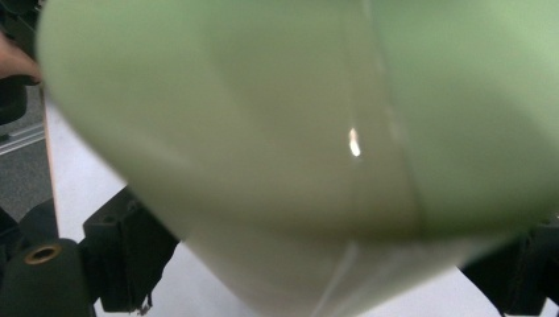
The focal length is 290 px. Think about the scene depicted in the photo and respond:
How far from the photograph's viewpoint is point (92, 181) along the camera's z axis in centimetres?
23.5

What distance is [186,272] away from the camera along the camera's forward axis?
192mm

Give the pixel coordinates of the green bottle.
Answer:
(297, 132)

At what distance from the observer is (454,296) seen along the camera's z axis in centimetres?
17.8

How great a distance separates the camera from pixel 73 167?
242 millimetres

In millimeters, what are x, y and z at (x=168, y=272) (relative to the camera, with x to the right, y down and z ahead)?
(-75, 77, 192)

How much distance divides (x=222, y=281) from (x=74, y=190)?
142 millimetres

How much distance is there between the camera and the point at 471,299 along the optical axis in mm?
177

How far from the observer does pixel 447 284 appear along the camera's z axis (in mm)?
182

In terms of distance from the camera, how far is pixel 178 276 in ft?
0.626

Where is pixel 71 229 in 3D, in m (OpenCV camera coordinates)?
(-0.154, 0.053, 0.212)

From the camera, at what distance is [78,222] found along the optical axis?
215 mm
